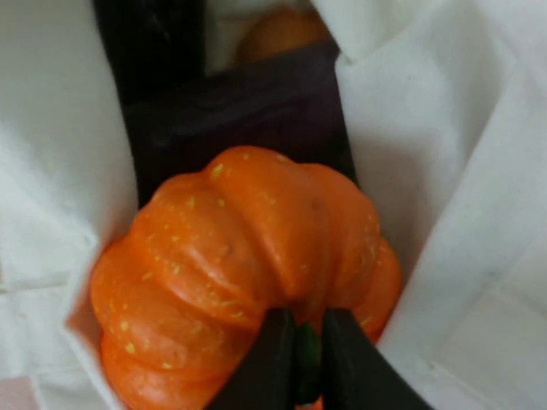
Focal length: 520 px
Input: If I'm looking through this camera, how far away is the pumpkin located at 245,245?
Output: 11.5 cm
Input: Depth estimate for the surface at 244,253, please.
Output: 11.4 cm
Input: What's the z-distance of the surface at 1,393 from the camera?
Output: 29.1 cm
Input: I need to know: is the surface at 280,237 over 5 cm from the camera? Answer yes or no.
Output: Yes
